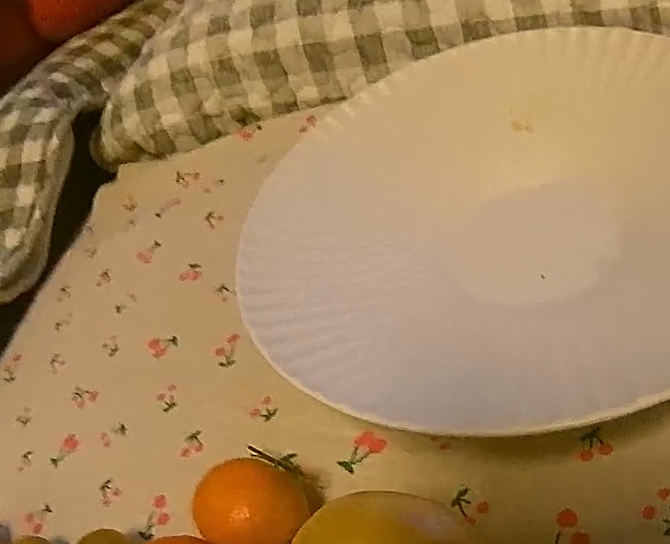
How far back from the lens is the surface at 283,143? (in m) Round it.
0.38 m

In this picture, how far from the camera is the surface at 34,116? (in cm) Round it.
42 cm

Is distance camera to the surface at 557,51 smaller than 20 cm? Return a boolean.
False

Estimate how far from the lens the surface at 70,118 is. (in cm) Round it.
41 cm

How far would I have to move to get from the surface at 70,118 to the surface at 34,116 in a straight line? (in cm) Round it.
3 cm

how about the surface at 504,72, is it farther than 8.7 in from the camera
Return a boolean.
True

